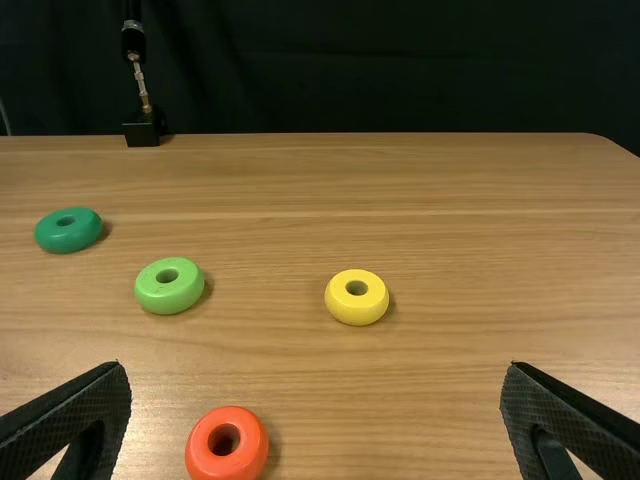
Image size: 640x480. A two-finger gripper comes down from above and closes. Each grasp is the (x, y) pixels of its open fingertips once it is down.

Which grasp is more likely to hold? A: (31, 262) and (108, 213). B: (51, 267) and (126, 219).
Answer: A

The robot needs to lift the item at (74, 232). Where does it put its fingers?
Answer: [[26, 250], [113, 221]]

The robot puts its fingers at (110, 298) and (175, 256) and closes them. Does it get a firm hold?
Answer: No

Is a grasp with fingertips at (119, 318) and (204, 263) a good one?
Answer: Yes

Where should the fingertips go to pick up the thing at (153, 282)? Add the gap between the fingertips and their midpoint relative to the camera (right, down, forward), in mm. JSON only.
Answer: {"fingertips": [[124, 306], [216, 278]], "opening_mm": 74, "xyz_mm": [-115, 41, 315]}

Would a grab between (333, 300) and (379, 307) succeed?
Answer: No

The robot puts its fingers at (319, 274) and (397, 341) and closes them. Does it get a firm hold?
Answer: Yes

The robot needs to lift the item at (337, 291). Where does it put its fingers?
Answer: [[312, 299], [400, 309]]

